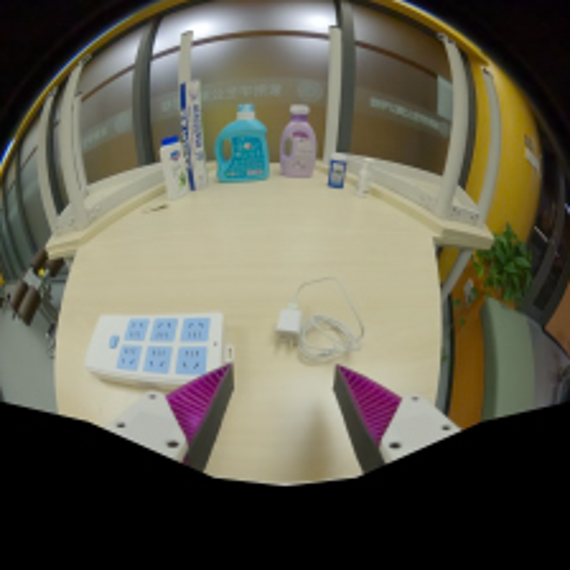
what depth is the surface at (103, 293) at
In centimetres, please. Round it. Answer: 31 centimetres.
Which is further into the scene, the surface at (319, 456) or the surface at (171, 260)? Answer: The surface at (171, 260).
How much extra distance from the camera does the surface at (466, 314) have compared with the surface at (222, 120) (centimetres)? Round it. Answer: 18 centimetres.
Depth of the surface at (263, 449) from the viewer (centimetres)? Round it. Answer: 18 centimetres.
Quick sanity check: the surface at (377, 230) more than 24 centimetres out from the camera? Reply YES or NO. Answer: YES.
